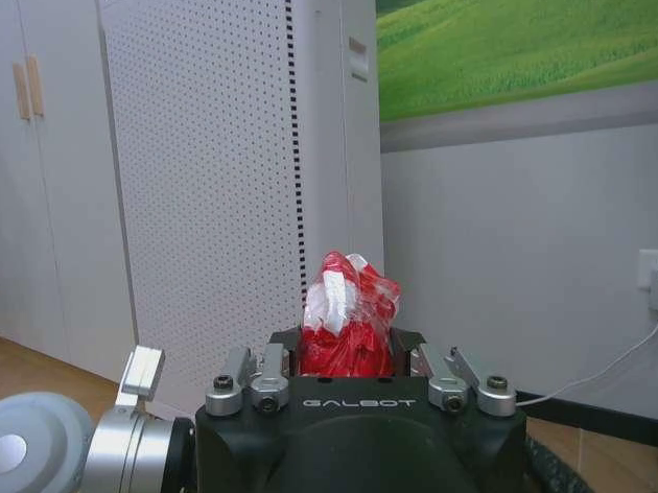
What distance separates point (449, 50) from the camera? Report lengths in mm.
1016

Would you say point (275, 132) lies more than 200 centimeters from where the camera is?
nope

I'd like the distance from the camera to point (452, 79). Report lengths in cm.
102.1

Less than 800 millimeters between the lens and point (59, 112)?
nope

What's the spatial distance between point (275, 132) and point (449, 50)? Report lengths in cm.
59.1

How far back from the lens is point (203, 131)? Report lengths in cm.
77.7

